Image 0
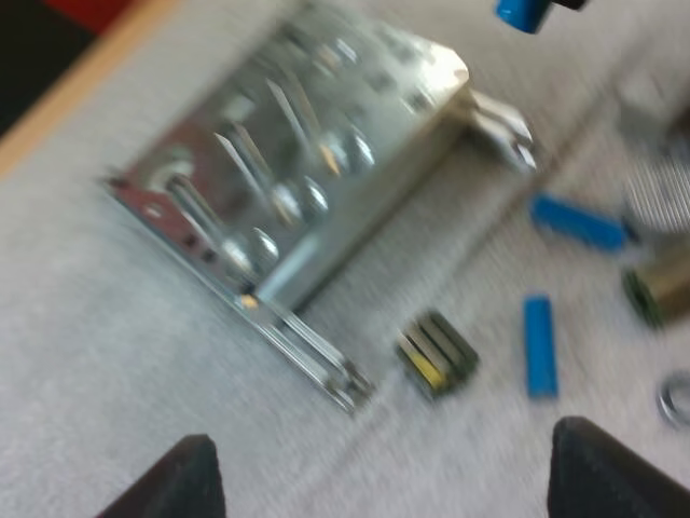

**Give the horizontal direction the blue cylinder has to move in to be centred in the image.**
Left

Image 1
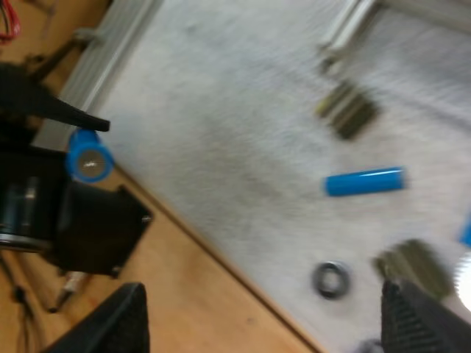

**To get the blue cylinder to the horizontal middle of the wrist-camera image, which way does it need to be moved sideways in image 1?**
Left

